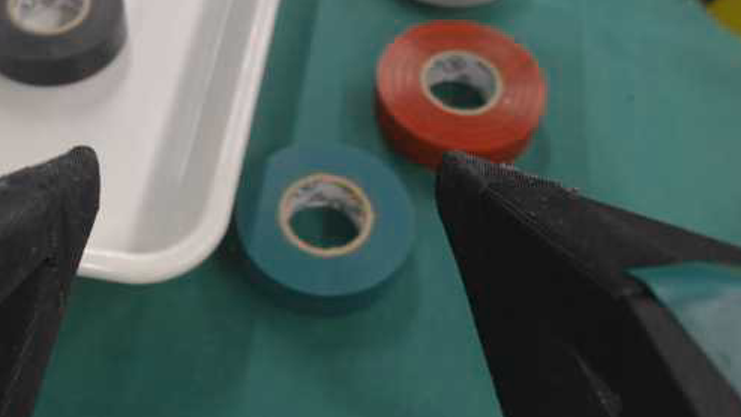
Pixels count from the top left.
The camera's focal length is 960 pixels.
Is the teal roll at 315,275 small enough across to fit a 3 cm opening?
nope

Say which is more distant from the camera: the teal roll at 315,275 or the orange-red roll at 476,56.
the orange-red roll

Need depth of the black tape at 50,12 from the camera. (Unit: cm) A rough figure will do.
around 44 cm

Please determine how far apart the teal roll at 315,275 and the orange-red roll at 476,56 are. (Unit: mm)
around 134 mm

